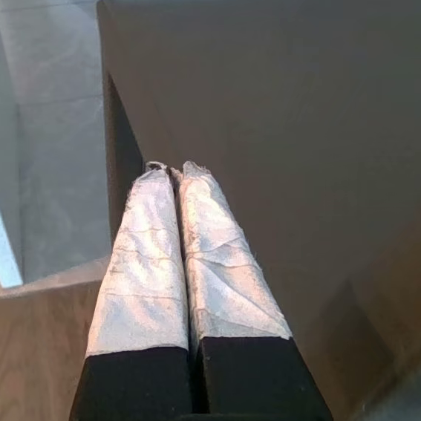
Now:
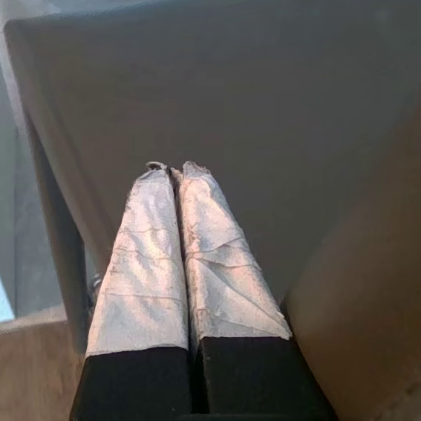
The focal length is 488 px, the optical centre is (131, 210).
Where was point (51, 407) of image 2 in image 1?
[60, 364]
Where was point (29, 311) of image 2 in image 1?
[35, 277]
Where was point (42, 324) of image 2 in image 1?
[49, 289]
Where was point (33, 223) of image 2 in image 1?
[37, 195]
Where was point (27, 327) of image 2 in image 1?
[34, 291]
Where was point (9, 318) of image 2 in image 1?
[17, 283]
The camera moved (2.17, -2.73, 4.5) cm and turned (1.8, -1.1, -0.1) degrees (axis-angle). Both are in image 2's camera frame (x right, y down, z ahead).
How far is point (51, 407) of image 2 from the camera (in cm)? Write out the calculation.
Same point in image 1: (60, 364)
Lens distortion: small
Without the rotation = (60, 364) rotated by (-1.8, 1.1, 0.1) degrees = (69, 380)
Parallax in y = 380 - 407 = -27 px
Pixels from centre = 380 - 210 = 170 px
Depth = (focal length * move down - pixels from centre * move ahead) / parallax = (488 * (-2.73) - 170 * 4.5) / (-27) = (-1332.24 - 765) / (-27) = -2097.24 / (-27) = 77.7 cm
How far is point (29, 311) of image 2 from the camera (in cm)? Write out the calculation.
Same point in image 1: (35, 277)
Lens distortion: small
Without the rotation = (35, 277) rotated by (-1.8, 1.1, 0.1) degrees = (44, 292)
Parallax in y = 292 - 311 = -19 px
Pixels from centre = 292 - 210 = 82 px
Depth = (focal length * move down - pixels from centre * move ahead) / parallax = (488 * (-2.73) - 82 * 4.5) / (-19) = (-1332.24 - 369) / (-19) = -1701.24 / (-19) = 89.5 cm
